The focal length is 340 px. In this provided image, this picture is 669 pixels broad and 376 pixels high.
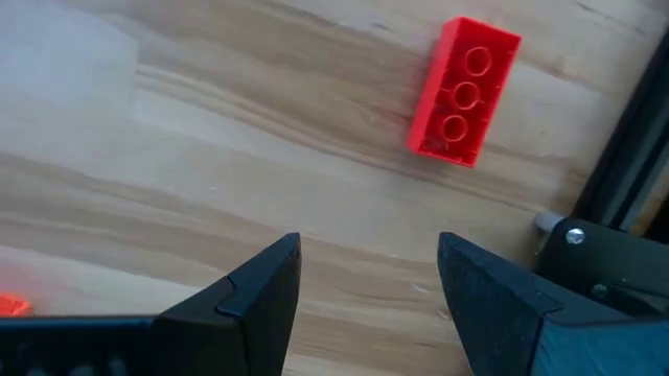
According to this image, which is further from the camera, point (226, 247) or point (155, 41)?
point (226, 247)

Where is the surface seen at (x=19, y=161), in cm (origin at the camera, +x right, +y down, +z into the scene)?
(-16.8, -1.5, 17.5)

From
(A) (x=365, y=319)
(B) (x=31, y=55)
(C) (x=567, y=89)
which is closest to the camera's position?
(B) (x=31, y=55)

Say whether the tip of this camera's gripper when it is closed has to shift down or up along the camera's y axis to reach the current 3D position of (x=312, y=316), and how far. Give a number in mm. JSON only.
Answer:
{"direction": "down", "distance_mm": 62}

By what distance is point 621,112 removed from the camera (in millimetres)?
192

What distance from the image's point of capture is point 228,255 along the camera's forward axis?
0.198 metres

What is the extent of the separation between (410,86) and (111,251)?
0.626ft

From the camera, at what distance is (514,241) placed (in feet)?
0.690

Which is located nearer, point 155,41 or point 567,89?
point 155,41

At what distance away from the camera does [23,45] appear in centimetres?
16.1

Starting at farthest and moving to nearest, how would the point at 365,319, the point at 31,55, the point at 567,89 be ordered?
the point at 365,319 → the point at 567,89 → the point at 31,55

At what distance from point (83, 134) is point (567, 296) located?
21.4cm

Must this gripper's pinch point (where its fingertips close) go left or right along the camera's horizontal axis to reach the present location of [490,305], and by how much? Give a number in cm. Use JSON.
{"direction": "right", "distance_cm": 2.3}

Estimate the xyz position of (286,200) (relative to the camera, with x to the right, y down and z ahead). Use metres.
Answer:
(-0.031, 0.006, 0.191)

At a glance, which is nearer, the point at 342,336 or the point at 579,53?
the point at 579,53

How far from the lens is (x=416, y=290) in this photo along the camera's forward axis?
0.215 m

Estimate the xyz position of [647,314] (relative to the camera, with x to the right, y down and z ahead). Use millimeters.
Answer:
(162, 66, 178)

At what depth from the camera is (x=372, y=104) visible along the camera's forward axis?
181 mm

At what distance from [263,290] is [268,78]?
0.132m

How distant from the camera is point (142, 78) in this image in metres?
0.168

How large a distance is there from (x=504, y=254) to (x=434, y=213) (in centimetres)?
5.6

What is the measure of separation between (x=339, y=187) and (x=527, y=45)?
0.126 m

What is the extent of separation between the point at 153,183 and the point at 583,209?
0.817 feet

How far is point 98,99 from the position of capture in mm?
169

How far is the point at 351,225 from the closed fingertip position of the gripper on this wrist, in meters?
0.090

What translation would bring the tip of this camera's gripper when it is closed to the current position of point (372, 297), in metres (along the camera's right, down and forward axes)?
(0.009, 0.049, 0.104)

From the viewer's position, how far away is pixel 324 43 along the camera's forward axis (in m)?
0.171
